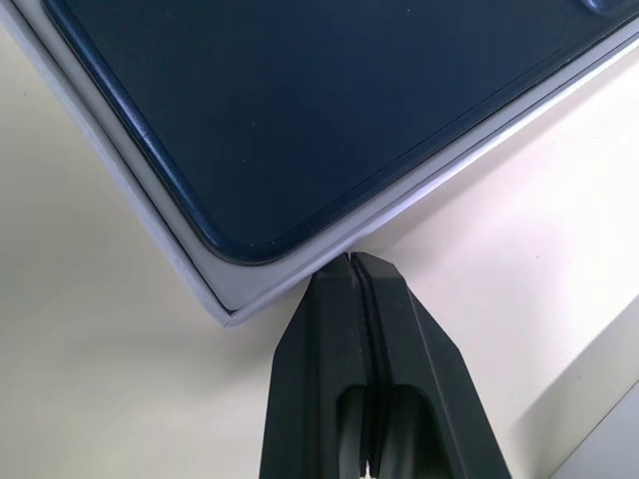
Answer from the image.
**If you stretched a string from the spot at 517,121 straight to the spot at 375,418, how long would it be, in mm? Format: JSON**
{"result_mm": 80}

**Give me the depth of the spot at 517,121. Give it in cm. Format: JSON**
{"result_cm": 9.8}

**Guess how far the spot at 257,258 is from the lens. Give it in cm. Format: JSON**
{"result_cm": 8.3}

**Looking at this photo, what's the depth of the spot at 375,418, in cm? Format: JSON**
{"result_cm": 6.2}

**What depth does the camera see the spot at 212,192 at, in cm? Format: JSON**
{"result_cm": 8.4}

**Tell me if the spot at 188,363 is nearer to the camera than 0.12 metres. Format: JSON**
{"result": true}

